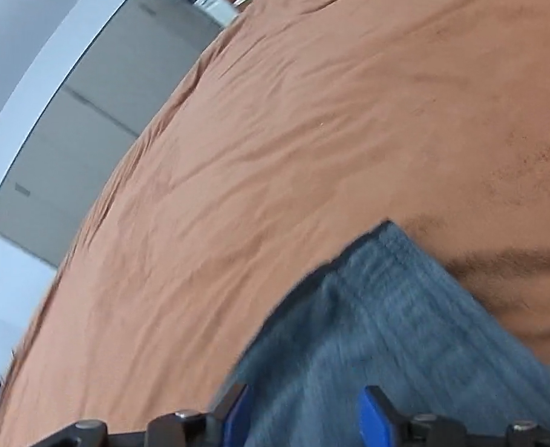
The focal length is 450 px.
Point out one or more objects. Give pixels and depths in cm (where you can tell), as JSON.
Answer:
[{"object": "bedspread", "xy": [492, 92], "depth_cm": 26.5}, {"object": "pants", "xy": [371, 317]}]

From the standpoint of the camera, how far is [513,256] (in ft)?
0.629

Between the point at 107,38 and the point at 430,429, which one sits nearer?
the point at 430,429

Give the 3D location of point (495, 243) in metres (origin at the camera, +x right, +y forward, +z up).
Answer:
(0.108, 0.205, -0.007)

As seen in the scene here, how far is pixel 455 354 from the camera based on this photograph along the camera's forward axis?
14.6 cm

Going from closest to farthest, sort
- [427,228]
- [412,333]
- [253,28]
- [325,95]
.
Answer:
[412,333] → [427,228] → [325,95] → [253,28]

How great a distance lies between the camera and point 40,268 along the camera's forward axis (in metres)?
3.091

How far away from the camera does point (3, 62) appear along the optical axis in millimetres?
2461

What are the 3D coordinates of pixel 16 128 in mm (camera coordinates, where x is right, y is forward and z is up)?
(-1832, 2799, 730)

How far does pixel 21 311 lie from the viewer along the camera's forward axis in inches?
122.50

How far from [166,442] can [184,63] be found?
3270 millimetres

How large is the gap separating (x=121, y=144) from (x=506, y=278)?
3.159m

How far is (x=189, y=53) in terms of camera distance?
3.044m

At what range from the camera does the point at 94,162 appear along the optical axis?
9.909 feet

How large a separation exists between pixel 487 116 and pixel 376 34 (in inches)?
9.31

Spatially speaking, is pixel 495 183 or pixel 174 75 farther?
pixel 174 75

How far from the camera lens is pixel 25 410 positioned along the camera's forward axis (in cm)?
74.4

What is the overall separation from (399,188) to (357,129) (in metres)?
0.102
